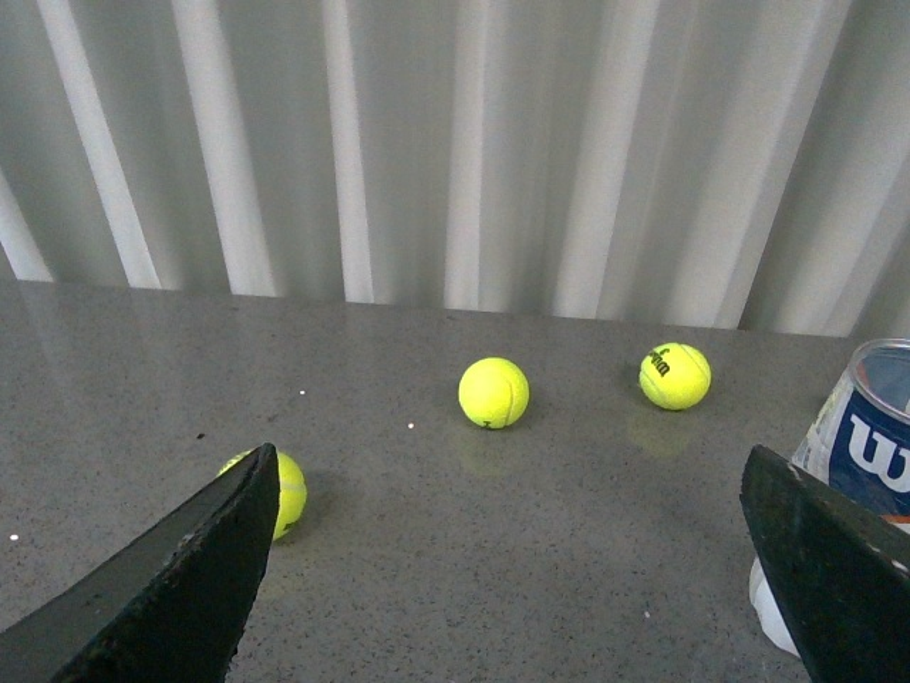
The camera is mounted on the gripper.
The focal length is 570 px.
**Question:** How much left-right adjustment before the fingers are lined up with the can at [868, 456] (cm)?
**Answer:** right: 20.3 cm

**Question:** Estimate how much forward motion is left before the fingertips draw even with the can at [868, 456]. [cm]
**Answer:** 14.4 cm

